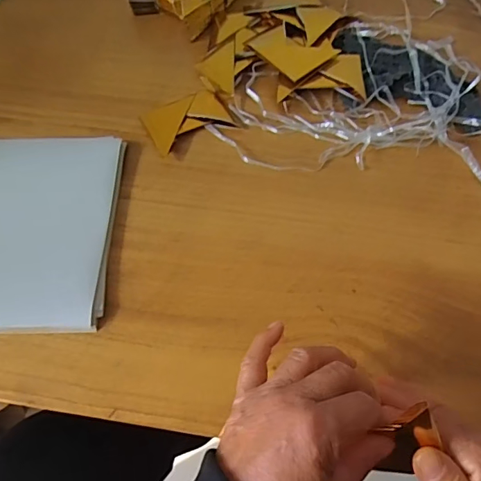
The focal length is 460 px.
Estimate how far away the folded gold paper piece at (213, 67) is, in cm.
54.7
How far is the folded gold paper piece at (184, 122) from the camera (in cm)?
52.3
